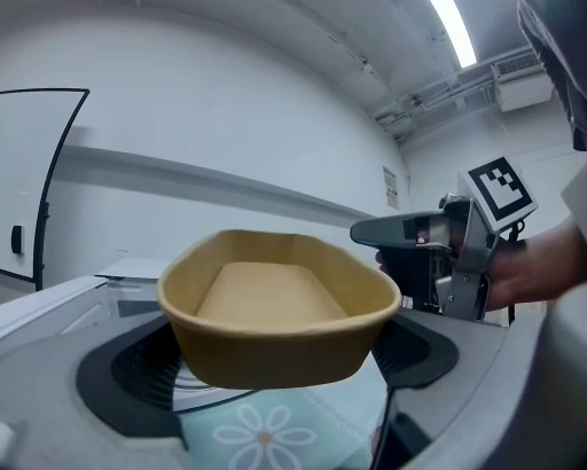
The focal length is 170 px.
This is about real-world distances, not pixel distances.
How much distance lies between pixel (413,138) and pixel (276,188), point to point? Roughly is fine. 2872mm
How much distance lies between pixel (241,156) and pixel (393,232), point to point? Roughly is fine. 1031mm
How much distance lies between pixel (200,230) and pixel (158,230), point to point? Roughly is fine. 236mm
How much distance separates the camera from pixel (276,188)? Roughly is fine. 1156mm
